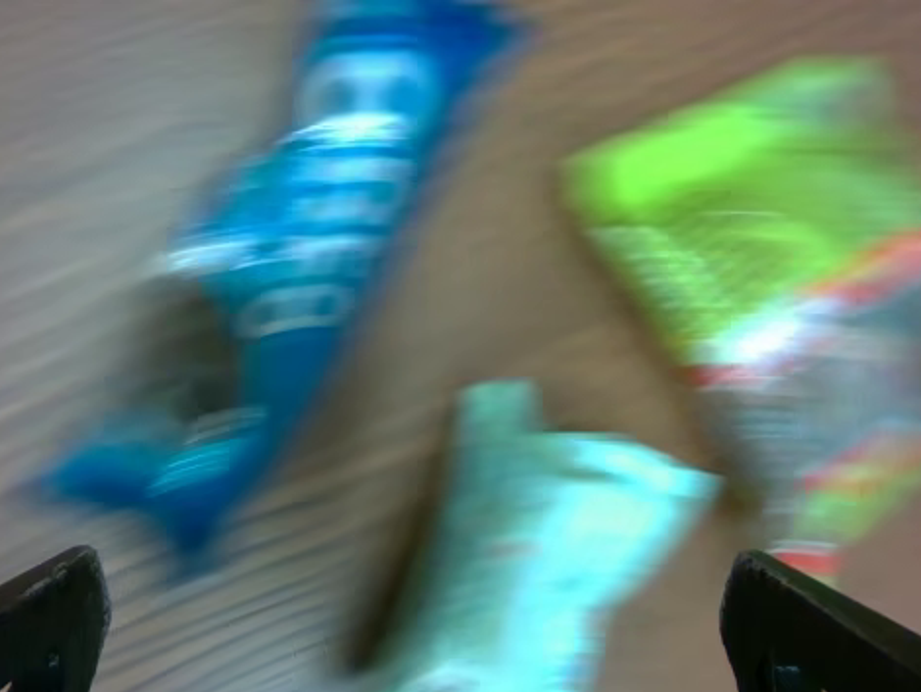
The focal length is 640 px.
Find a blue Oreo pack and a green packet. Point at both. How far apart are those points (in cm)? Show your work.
Blue Oreo pack: at (289, 246), depth ~ 18.0 cm
Green packet: at (794, 251), depth ~ 26.1 cm
Difference across the image ~ 19.4 cm
Depth difference = 26.1 - 18.0 = 8.1 cm
Straight-line distance = sqrt(difference across the image**2 + depth difference**2) = sqrt(19.4**2 + 8.1**2) = 21.0 cm
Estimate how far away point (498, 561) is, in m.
0.22
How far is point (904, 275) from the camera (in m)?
0.28
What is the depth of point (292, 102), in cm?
20.9
